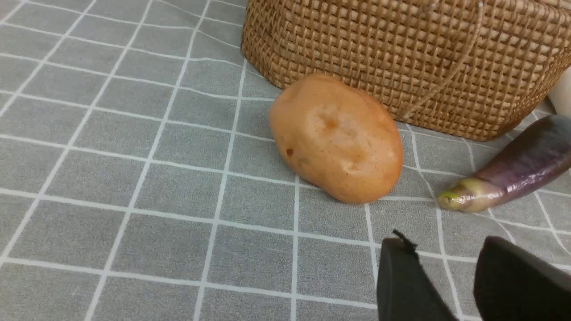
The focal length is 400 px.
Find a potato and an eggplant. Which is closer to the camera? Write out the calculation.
Potato: pixel (337, 137), depth ≈ 23.6 cm
Eggplant: pixel (513, 171), depth ≈ 29.3 cm
Compare the depths: 23.6 < 29.3
Answer: potato
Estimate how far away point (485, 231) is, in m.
0.29
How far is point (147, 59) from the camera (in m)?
0.34
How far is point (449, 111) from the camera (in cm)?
32.0
